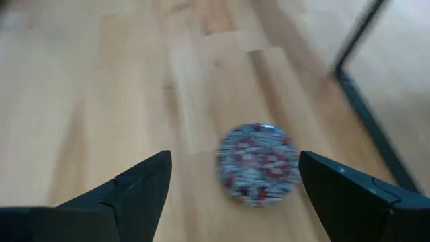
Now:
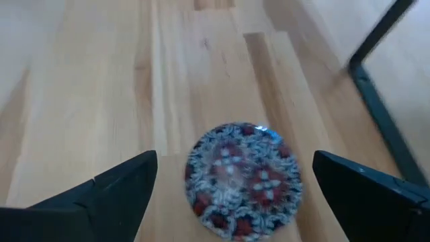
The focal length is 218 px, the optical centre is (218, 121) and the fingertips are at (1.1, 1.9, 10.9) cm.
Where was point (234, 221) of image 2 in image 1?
[256, 190]
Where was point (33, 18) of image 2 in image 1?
[76, 56]
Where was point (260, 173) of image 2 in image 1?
[270, 157]
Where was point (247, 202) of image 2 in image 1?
[263, 177]
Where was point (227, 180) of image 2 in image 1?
[247, 164]
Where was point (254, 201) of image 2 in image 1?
[267, 176]
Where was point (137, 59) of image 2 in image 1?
[164, 81]
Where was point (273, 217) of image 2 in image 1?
[282, 186]
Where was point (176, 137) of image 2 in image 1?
[203, 138]
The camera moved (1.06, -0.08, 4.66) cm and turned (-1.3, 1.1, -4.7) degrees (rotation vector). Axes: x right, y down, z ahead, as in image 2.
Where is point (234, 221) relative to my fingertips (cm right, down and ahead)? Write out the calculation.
In image 1: (256, 190)
Lens distortion: small
Without the rotation = (256, 190) rotated by (1.3, -1.1, 4.7) degrees = (246, 187)
Shift in y = 187 - 221 = -34 px
Pixels from centre = 187 - 121 = 66 px
Depth = (focal length * move down - pixels from centre * move ahead) / shift = (218 * (-0.08) - 66 * 4.66) / (-34) = (-17.44 - 307.56) / (-34) = -325 / (-34) = 9.6 cm
Right of the camera = (x - centre x) * depth / focal length = (234 - 218) * 9.6 / 218 = 0.7 cm
Down from the camera = (y - centre y) * depth / focal length = (221 - 121) * 9.6 / 218 = 4.4 cm
Offset = (right, down, depth) - fingertips = (0.7, 4.4, 9.6) - (1.1, 1.9, 10.9) = (-0.4, 2.5, -1.3) cm
Between the fingers? no
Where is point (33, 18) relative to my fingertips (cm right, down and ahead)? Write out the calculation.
In image 1: (76, 56)
Lens distortion: small
Without the rotation = (76, 56) rotated by (1.3, -1.1, 4.7) degrees = (75, 38)
Shift in x = 75 - 33 = 42 px
Pixels from centre = 75 - 218 = -143 px
Depth = (focal length * move right - pixels from centre * move ahead) / shift = (218 * 1.06 - (-143) * 4.66) / 42 = (231.08 - (-666.38)) / 42 = 897.46 / 42 = 21.4 cm
Right of the camera ≈ -18.4 cm
Down from the camera ≈ -10.3 cm
Offset = (right, down, depth) - fingertips = (-18.4, -10.3, 21.4) - (1.1, 1.9, 10.9) = (-19.5, -12.2, 10.5) cm
Between the fingers? no
